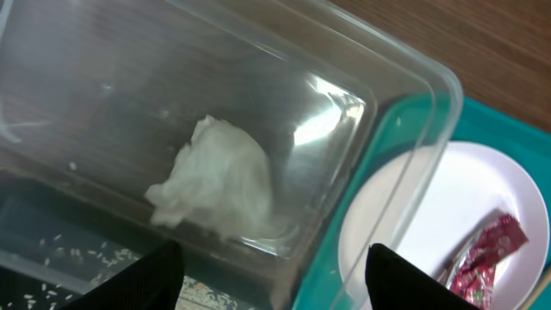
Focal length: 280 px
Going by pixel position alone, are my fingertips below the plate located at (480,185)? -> Yes.
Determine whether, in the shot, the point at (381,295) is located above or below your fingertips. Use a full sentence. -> The point at (381,295) appears below the fingertips in the shot.
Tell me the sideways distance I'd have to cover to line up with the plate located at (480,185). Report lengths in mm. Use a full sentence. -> The side offset from the fingertips to the plate located at (480,185) works out to 187 millimeters to the right.
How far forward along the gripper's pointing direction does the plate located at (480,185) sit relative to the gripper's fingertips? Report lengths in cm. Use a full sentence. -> Looking down the gripper's axis, the fingertips are behind the plate located at (480,185) by 14.5 centimeters.
